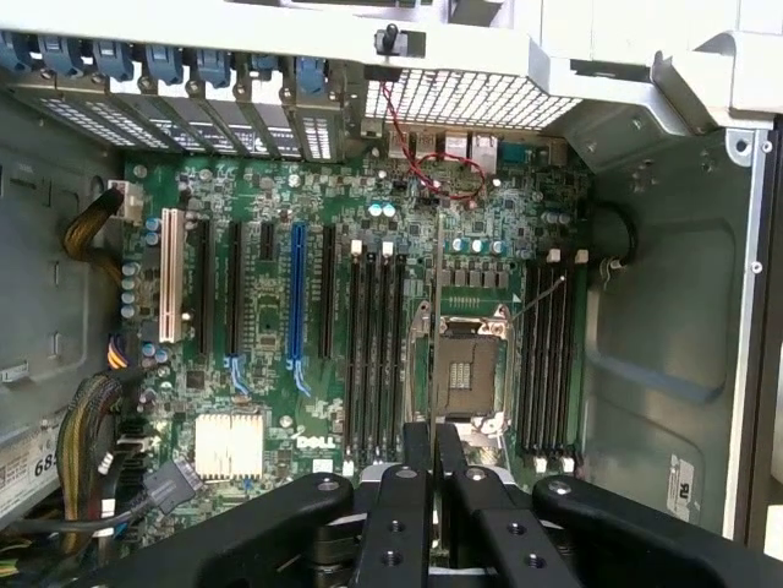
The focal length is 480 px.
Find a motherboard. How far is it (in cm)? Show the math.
Location: (313, 306)
Opposite edges: (126, 349), (580, 338)
Size in the image = √((580 − 126)² + (349 − 338)²) = 454 px
True size ≈ 31.4 cm
Distance = focal length × true size / size in the image = 480 × 31.4 / 454 = 33.2 cm
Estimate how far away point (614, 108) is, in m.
0.224
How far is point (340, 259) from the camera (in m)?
0.333
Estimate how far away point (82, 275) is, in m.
0.289
